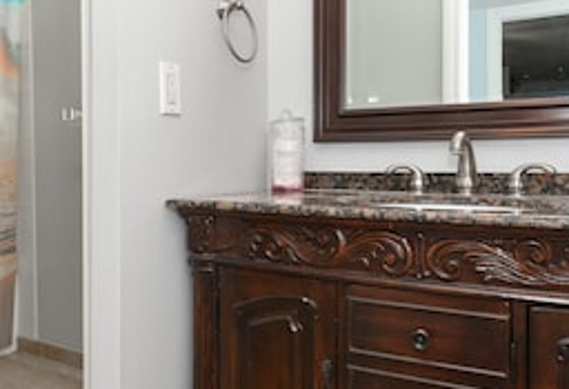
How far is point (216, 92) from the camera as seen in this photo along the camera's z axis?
1628 mm

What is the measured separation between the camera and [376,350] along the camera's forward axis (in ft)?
4.13

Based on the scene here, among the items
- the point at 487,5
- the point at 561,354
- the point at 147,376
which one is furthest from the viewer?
the point at 487,5

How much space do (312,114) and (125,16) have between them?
747mm

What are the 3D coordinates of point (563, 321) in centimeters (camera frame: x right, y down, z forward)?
(46, 22, 113)

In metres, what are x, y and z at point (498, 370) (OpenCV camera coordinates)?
(0.37, 0.32, 1.17)

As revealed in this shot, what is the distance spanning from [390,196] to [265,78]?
0.55m

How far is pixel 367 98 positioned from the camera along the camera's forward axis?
180cm

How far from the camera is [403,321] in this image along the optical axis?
1233mm

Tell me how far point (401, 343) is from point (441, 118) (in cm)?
71

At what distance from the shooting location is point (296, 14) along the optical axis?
187cm

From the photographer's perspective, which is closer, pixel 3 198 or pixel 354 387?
pixel 354 387

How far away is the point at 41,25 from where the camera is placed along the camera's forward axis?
1.53 metres

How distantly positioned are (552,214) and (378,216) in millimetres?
295

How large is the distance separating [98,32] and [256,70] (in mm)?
638

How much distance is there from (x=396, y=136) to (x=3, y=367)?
52.0 inches

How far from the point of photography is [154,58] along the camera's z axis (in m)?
1.37

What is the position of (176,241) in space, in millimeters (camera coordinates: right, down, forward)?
(-283, 118, 1480)

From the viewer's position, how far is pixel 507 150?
1666 millimetres

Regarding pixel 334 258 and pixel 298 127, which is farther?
pixel 298 127

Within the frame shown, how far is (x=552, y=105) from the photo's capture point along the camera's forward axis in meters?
1.61

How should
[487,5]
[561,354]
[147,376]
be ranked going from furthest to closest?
1. [487,5]
2. [147,376]
3. [561,354]

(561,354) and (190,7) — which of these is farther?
(190,7)
